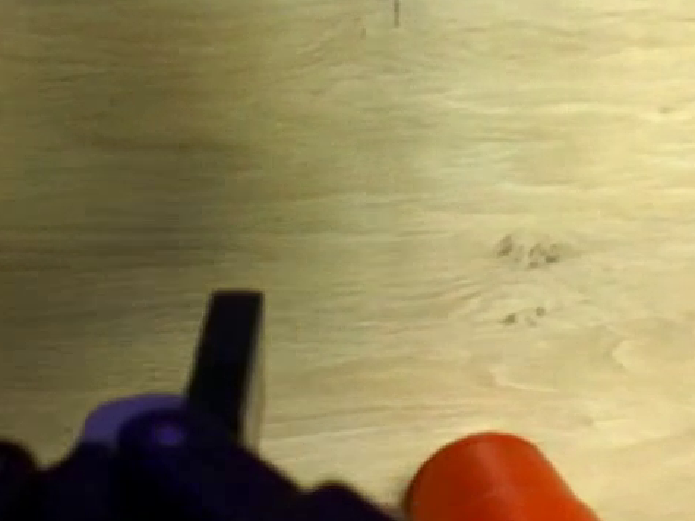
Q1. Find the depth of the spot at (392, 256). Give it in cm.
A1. 39.0

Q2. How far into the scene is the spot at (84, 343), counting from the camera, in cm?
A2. 38.2

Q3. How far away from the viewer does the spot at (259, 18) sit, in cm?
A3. 34.5

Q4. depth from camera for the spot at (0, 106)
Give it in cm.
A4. 34.2

